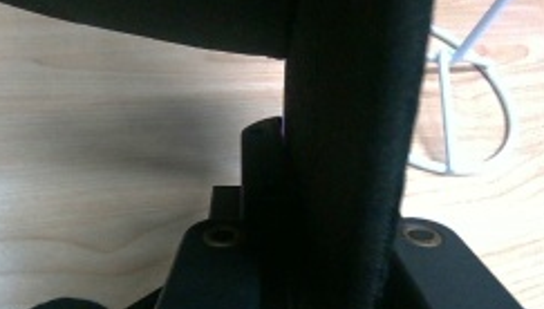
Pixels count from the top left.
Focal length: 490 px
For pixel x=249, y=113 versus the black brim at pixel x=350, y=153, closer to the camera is the black brim at pixel x=350, y=153.
